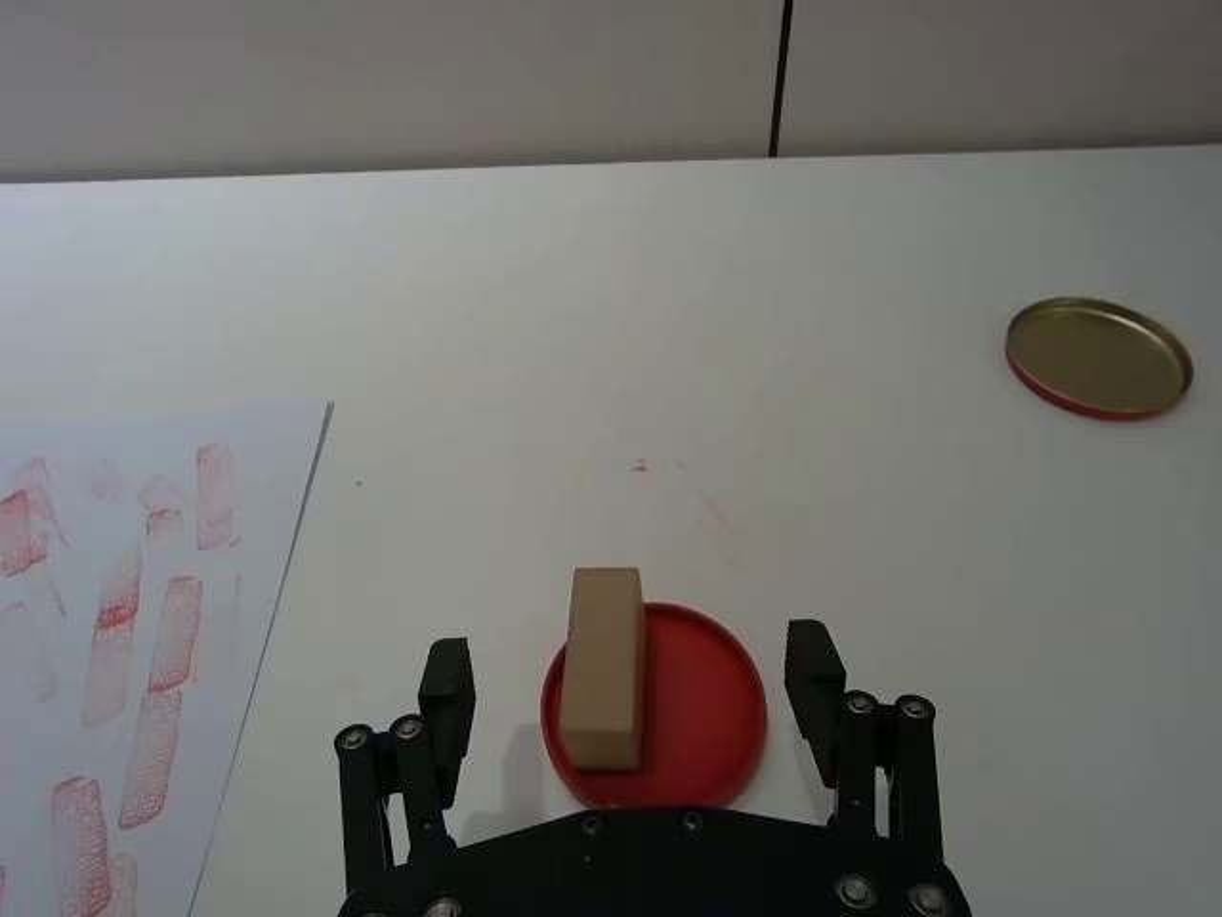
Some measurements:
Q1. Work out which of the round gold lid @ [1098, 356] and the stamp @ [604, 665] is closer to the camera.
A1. the stamp

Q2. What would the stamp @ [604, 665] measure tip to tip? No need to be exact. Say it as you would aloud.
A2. two inches

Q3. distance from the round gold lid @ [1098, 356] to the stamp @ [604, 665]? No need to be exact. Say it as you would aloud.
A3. nine inches

